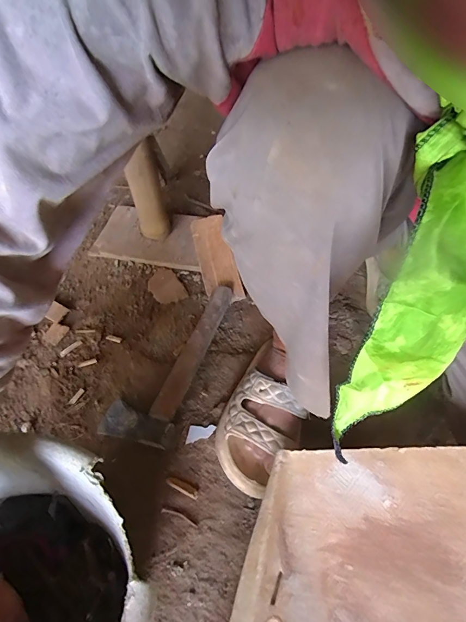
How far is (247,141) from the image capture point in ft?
0.638

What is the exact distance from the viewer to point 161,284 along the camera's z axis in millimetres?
714

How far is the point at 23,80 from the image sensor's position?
17.2 centimetres

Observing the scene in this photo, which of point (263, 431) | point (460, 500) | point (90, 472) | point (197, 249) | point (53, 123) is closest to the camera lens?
point (53, 123)

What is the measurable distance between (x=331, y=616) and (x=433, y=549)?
122mm

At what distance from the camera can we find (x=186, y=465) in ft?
1.571

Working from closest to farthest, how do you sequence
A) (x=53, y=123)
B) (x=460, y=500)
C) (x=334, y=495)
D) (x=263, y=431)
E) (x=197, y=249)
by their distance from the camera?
(x=53, y=123) → (x=460, y=500) → (x=334, y=495) → (x=263, y=431) → (x=197, y=249)

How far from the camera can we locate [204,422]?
517mm

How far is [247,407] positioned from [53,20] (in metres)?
0.429

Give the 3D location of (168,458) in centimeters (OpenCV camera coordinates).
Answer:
(-8.9, 20.5, 49.0)

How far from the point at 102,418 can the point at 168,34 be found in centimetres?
48.5

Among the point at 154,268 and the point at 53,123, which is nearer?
the point at 53,123

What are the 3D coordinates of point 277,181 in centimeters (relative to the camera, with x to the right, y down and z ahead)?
(2.4, -7.1, 19.3)

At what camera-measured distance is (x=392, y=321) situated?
0.173 m

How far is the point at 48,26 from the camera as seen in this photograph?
0.515 feet

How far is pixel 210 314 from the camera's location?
2.060ft

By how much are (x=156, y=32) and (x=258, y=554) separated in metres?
0.423

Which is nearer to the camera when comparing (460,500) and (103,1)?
(103,1)

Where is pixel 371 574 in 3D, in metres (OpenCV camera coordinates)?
(0.139, 0.264, 0.356)

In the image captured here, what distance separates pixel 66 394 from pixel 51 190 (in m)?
0.439

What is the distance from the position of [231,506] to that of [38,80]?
465mm

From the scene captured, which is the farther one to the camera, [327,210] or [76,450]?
[76,450]

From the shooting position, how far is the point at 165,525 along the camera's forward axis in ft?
1.419
